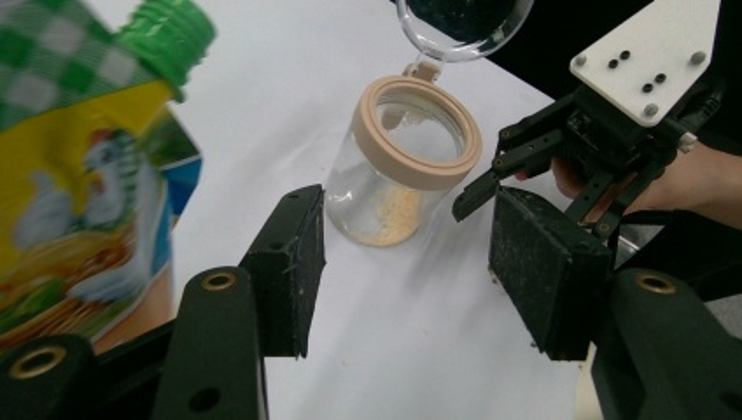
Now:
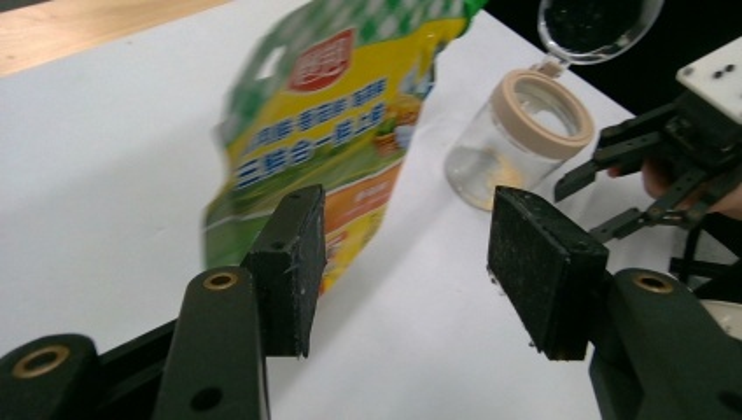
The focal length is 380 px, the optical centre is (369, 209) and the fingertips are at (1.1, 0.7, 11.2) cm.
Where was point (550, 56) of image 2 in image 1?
[422, 54]
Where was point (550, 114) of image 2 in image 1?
[435, 123]
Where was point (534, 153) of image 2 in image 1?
[412, 186]
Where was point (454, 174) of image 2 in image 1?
[336, 205]
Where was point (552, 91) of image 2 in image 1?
[431, 98]
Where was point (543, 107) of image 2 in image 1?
[426, 116]
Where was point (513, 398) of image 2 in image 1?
out of view
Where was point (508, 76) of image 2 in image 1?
[369, 89]
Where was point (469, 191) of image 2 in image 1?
[355, 226]
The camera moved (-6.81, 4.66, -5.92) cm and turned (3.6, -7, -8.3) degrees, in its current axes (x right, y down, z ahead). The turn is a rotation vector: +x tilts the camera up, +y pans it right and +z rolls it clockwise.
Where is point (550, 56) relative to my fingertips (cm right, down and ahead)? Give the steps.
Same point in image 1: (422, 54)
Lens distortion: small
Corrected for the turn = (422, 54) rotated by (-3.6, 7, 8.3) degrees = (489, 90)
Disparity in x = 489 - 550 = -61 px
Pixels from centre = 489 - 369 = 120 px
Depth = (focal length · move right - pixels from centre · move ahead) / disparity = (380 · (-6.81) - 120 · (-5.92)) / (-61) = (-2587.8 - (-710.4)) / (-61) = -1877.4 / (-61) = 30.8 cm
Right of the camera ≈ 14.8 cm
Down from the camera ≈ -12.5 cm
Offset = (right, down, depth) - fingertips = (14.8, -12.5, 30.8) - (1.1, 0.7, 11.2) = (13.7, -13.2, 19.6) cm
Between the fingers? no
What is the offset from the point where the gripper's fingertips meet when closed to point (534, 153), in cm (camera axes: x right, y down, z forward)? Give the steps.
Same point in image 1: (412, 186)
Lens distortion: small
Corrected for the turn = (412, 186) rotated by (-3.6, 7, 8.3) degrees = (461, 220)
Disparity in x = 461 - 534 = -73 px
Pixels from centre = 461 - 369 = 92 px
Depth = (focal length · move right - pixels from centre · move ahead) / disparity = (380 · (-6.81) - 92 · (-5.92)) / (-73) = (-2587.8 - (-544.64)) / (-73) = -2043.16 / (-73) = 28.0 cm
Right of the camera = (x - centre x) · depth / focal length = (534 - 369) · 28.0 / 380 = 12.2 cm
Down from the camera = (y - centre y) · depth / focal length = (153 - 209) · 28.0 / 380 = -4.1 cm
Offset = (right, down, depth) - fingertips = (12.2, -4.1, 28.0) - (1.1, 0.7, 11.2) = (11.1, -4.8, 16.8) cm
Between the fingers? no
